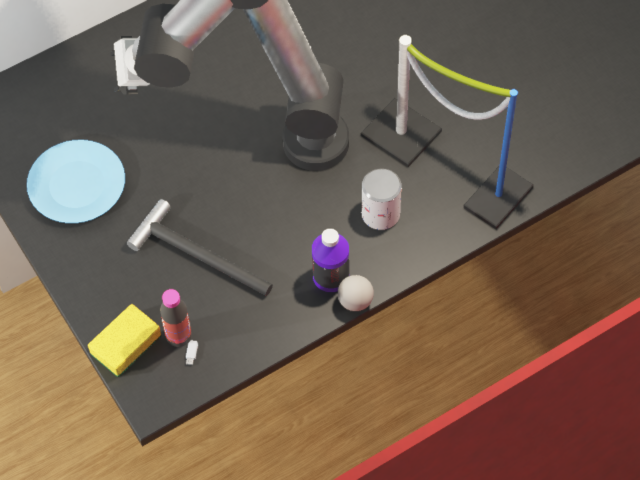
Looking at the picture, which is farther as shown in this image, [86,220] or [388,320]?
[388,320]

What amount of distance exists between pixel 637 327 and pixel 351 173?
676 millimetres

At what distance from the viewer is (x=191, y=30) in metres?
2.790

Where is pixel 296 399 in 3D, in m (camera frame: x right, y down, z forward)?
(-0.055, 0.375, 3.808)

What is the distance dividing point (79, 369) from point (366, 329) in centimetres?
69.2

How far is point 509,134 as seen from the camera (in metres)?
2.939

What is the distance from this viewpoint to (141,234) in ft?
10.123

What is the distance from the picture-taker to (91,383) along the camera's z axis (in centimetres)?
383.8

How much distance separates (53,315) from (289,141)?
3.376 ft

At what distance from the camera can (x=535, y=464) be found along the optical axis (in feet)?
10.186

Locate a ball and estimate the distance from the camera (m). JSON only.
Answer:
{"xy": [355, 293], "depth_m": 2.971}

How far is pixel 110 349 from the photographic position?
9.685 feet

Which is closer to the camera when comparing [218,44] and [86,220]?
[86,220]

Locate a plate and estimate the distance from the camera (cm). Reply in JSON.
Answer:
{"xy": [75, 181], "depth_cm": 317.4}

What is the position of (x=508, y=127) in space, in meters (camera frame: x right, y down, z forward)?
(0.340, -0.203, 2.919)

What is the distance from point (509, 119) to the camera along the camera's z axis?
114.05 inches

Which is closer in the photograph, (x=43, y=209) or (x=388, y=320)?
(x=43, y=209)

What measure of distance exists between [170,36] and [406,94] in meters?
0.517

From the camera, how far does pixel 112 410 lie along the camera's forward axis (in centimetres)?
380.2
